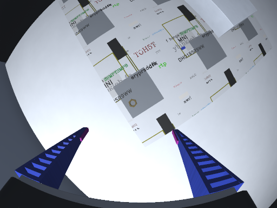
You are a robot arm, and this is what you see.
Quick one: depth of pixel <74, 45>? Use m. 0.220
From the camera, how far is the nut at <131, 105>? Use m. 0.215
Pixel <138, 18> — depth? Use m. 0.212
What's the length of the vector from the nut at <131, 105> to pixel <36, 103>? Use m. 0.225
Tell me how far into the scene pixel <255, 167> sits, measured from the camera. Use m. 0.220
